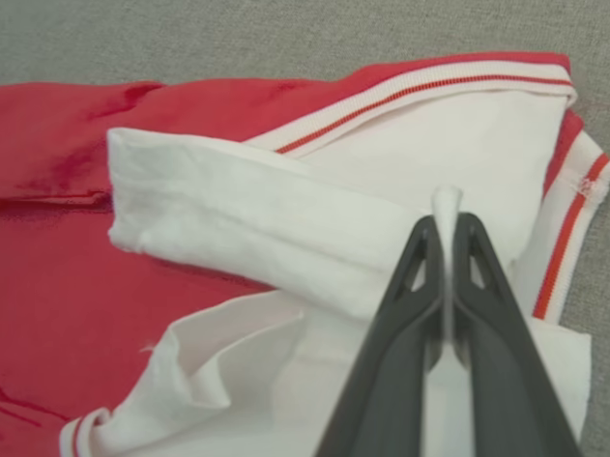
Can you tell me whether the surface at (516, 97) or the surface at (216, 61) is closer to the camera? The surface at (516, 97)
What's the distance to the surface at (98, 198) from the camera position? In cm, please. 21.6 cm
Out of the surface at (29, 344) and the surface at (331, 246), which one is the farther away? The surface at (29, 344)
